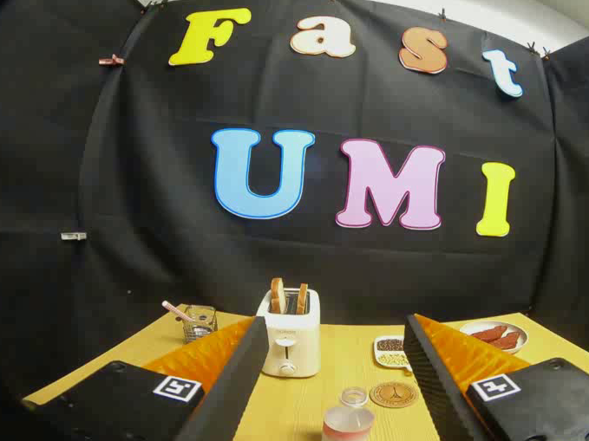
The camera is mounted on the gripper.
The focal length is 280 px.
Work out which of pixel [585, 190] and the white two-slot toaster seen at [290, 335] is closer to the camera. That's the white two-slot toaster seen at [290, 335].
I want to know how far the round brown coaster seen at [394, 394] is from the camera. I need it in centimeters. Around 40.1 cm.
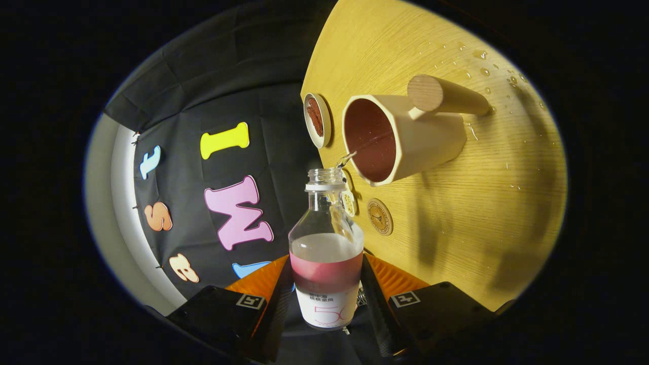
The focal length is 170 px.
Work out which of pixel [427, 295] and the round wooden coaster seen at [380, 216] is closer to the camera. That's pixel [427, 295].
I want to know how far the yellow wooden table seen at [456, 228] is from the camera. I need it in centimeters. Around 16.4 cm.
